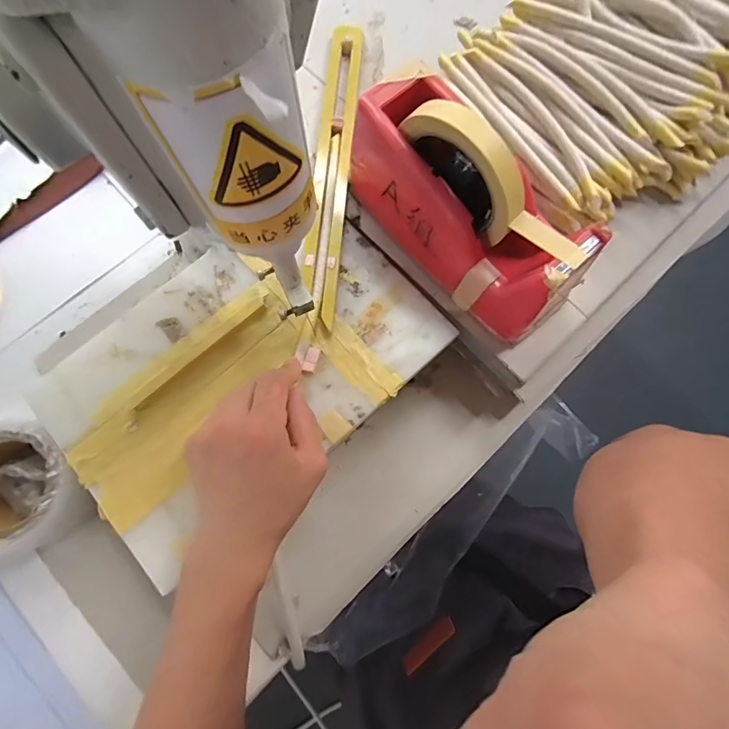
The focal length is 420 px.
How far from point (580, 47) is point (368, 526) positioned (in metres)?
0.447

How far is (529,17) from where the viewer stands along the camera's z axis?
1.187ft

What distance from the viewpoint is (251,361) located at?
0.340m

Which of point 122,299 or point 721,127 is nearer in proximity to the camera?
point 721,127

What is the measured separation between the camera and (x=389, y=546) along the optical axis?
1.229 ft

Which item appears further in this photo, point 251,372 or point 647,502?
point 251,372

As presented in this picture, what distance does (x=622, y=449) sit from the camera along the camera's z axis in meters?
0.242

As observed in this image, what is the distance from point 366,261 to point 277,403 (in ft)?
0.513

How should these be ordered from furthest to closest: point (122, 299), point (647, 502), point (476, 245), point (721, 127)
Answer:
point (122, 299)
point (721, 127)
point (476, 245)
point (647, 502)

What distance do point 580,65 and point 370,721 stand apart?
67.6cm

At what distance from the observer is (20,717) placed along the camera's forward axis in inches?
13.02

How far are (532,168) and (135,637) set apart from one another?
50.1 centimetres

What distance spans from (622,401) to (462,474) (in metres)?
1.077

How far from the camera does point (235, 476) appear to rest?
26.3cm

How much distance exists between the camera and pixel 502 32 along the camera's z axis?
36.2 cm

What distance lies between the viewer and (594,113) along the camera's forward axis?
343mm

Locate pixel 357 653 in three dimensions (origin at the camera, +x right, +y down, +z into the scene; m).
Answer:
(-0.006, 0.250, 0.363)

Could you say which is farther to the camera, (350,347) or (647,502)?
(350,347)

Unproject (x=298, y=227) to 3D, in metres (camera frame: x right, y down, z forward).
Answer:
(-0.032, -0.066, 0.204)

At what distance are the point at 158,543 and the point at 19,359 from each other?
240mm

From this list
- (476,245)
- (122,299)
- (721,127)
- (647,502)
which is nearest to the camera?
(647,502)

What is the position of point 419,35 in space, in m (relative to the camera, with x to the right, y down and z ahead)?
(0.054, -0.324, 0.412)

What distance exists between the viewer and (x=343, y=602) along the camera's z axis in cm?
36.1
